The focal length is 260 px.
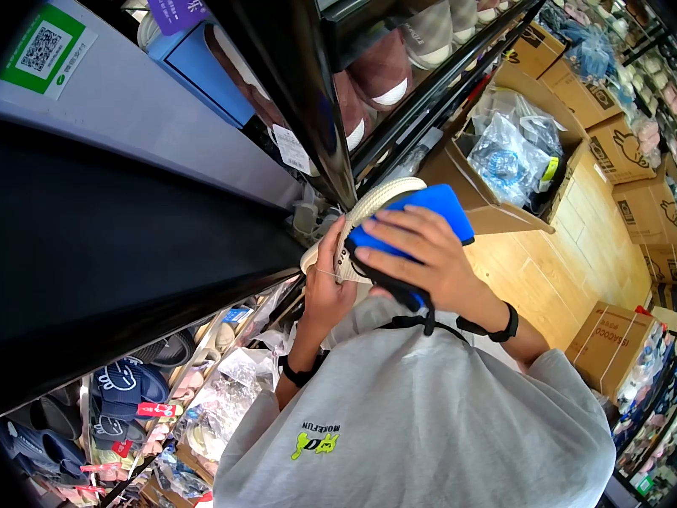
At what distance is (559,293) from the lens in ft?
4.712

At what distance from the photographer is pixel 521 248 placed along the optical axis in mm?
1447

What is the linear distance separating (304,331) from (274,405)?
141 millimetres

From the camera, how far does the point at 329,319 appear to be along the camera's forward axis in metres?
0.368

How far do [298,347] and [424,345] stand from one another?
0.638 feet

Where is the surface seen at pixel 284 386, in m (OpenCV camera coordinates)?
(-0.096, 0.230, 0.406)

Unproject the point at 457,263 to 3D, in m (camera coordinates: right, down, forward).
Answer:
(0.128, 0.010, 0.261)

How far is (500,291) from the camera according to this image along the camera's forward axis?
1.470 metres

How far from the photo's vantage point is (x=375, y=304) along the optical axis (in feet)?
1.623

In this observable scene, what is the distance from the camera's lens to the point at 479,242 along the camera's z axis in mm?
1457

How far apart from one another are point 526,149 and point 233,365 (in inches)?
49.64

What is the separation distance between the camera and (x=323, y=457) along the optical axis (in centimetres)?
19.6

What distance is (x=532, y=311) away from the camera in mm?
1431

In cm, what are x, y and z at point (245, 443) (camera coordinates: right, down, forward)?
(-12.1, 23.7, 24.7)

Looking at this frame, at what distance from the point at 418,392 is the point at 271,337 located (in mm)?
590

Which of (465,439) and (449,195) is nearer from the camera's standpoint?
(465,439)

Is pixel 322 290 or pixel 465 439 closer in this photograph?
pixel 465 439

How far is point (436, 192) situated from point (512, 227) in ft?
2.479

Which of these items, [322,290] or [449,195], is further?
[322,290]

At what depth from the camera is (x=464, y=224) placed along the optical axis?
296mm

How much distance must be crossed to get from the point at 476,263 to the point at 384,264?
4.817 feet
